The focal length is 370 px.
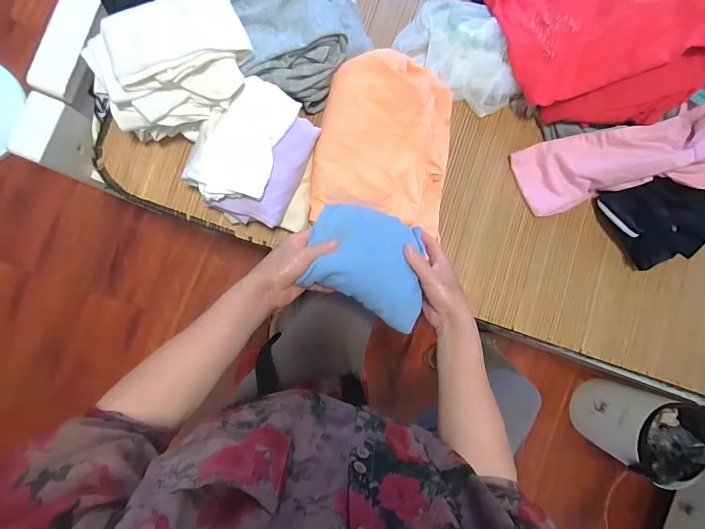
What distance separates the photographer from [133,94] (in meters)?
0.517

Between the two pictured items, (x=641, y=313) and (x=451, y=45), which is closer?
(x=451, y=45)

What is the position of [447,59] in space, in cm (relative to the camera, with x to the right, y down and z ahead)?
(17.3, -37.1, 66.7)

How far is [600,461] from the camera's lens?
1.113 meters

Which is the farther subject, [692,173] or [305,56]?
[692,173]

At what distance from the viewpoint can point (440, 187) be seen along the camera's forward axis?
2.227ft

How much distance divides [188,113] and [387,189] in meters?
0.328

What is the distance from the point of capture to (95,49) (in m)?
0.505

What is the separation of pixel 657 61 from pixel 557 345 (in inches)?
19.75

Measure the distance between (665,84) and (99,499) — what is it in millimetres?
868

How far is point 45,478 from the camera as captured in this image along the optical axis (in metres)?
0.251

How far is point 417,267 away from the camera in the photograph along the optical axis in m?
0.487

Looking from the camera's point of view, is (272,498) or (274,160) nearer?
(272,498)

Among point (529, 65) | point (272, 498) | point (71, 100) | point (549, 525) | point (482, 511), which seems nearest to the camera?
point (272, 498)

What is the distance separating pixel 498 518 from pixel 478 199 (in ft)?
1.773

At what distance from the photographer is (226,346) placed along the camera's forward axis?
428 mm

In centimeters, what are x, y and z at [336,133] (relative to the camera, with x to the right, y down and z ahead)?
(-2.6, -21.0, 59.6)

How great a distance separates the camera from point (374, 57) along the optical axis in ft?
1.862

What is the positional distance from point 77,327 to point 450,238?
98.0 centimetres

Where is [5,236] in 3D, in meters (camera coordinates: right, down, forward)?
(-0.899, -0.072, 0.982)

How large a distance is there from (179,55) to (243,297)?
33.2 centimetres

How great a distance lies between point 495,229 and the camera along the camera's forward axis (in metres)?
0.700

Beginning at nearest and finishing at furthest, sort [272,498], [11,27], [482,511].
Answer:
[272,498], [482,511], [11,27]
